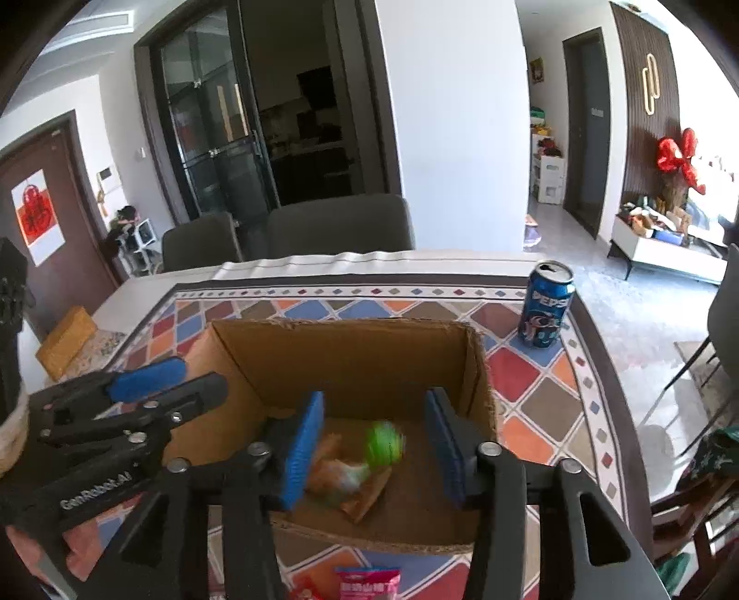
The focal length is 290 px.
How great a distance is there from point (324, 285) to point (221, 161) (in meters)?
1.46

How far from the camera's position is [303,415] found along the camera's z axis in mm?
99

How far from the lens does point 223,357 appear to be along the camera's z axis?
0.25m

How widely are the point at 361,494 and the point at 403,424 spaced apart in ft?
0.28

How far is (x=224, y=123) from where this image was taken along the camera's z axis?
119.1 centimetres

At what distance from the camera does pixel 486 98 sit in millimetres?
848

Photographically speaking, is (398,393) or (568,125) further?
(568,125)

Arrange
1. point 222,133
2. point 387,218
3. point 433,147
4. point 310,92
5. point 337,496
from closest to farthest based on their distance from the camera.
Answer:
point 337,496 < point 387,218 < point 433,147 < point 222,133 < point 310,92

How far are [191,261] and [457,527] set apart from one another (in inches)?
39.59

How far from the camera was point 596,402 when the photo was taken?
260 millimetres

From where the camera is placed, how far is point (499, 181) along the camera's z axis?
1.09 meters

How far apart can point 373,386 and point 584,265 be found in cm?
222.8

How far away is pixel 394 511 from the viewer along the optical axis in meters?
0.22

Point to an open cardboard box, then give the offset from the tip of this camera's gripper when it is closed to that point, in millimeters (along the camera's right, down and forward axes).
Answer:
(351, 365), offset (-19, 3, 106)

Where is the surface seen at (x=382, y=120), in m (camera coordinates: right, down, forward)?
(0.037, -0.842, 1.002)

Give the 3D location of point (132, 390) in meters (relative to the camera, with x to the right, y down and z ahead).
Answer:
(-0.146, 0.044, 0.122)

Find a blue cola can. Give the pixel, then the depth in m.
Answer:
(548, 307), 0.298 m

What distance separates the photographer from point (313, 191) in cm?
316.9

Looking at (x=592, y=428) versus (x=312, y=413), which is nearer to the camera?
(x=312, y=413)
